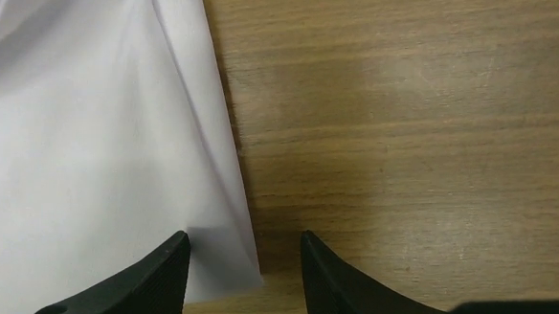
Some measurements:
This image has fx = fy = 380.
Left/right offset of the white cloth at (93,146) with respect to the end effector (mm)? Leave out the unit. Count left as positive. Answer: +61
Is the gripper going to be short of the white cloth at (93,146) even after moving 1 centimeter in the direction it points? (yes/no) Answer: yes
